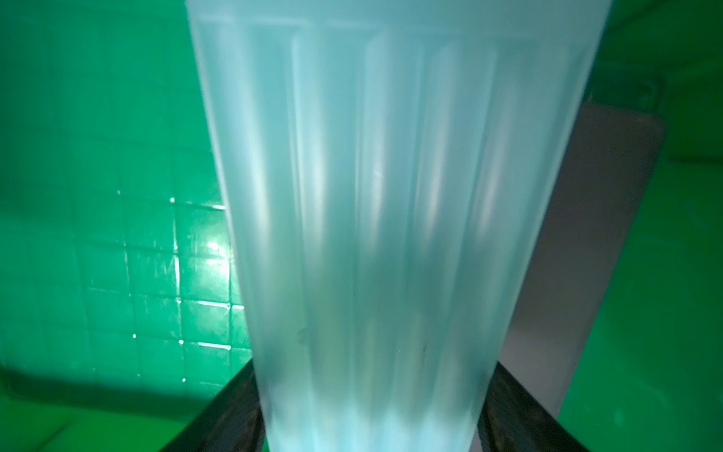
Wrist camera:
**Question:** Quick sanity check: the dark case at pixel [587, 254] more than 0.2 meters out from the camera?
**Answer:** no

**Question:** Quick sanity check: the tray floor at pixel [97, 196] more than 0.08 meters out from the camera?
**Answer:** yes

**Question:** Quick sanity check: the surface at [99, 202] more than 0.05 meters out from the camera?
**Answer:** yes

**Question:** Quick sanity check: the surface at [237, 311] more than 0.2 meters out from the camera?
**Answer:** no

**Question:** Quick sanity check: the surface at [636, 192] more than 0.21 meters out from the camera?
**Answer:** no

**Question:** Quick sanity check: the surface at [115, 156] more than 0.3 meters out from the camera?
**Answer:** no

